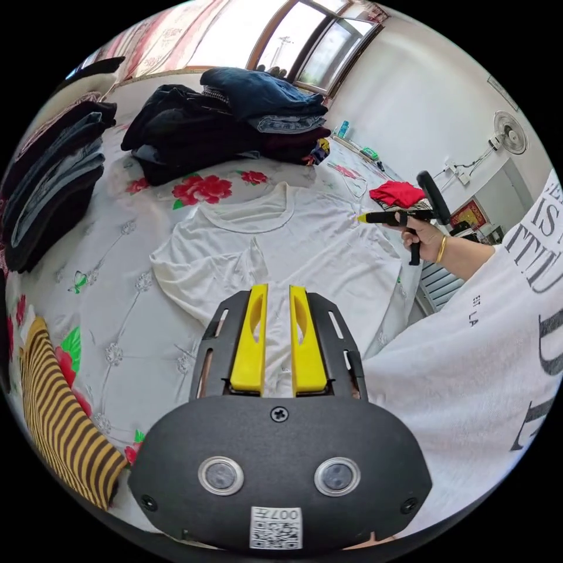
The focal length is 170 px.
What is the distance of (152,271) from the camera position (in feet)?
0.789

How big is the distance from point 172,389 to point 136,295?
0.537ft

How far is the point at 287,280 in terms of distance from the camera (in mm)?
324

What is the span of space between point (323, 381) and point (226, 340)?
0.050 metres

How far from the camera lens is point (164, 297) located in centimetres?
23.3

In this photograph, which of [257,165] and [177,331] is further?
[257,165]

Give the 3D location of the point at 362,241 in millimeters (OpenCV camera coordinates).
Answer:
(250, -140, 470)

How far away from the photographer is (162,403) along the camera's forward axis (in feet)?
0.537

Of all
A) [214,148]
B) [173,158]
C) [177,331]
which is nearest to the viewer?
[177,331]

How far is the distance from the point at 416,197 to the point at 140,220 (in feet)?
3.613

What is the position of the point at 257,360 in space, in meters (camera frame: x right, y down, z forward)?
(-0.012, 0.034, 0.070)

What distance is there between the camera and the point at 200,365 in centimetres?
6.6

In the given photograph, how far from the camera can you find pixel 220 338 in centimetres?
7.8

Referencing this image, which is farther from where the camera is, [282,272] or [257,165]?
[257,165]

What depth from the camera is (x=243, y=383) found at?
0.060m

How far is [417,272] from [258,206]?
26.61 inches

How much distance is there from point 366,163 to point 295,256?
1.730 metres

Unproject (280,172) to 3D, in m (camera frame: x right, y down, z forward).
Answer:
(-0.010, -0.420, 0.526)

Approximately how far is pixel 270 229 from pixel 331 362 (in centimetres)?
34.5

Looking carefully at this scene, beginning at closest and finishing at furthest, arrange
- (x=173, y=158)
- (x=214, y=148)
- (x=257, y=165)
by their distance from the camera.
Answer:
(x=173, y=158), (x=214, y=148), (x=257, y=165)

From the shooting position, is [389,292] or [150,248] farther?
[389,292]

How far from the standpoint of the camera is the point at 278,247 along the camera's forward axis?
1.156ft

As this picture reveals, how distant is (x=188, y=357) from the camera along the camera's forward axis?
0.211 metres
